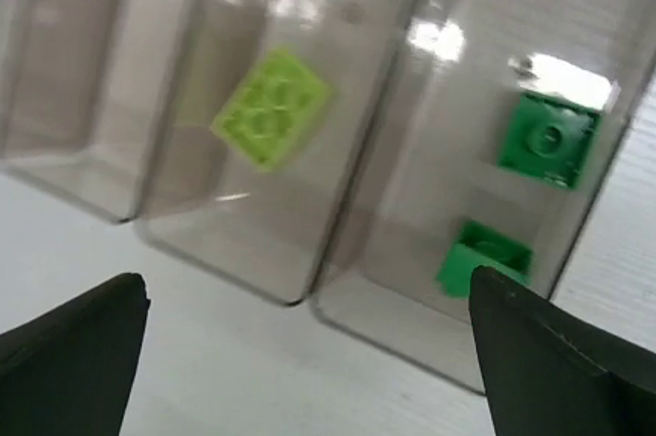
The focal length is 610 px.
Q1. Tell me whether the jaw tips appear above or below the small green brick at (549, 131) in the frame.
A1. below

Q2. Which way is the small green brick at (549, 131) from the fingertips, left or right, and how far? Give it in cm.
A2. right: 9.0

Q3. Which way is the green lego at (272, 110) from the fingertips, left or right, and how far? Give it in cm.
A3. left: 1.8

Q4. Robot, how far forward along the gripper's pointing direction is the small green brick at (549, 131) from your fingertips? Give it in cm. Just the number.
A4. 8.7

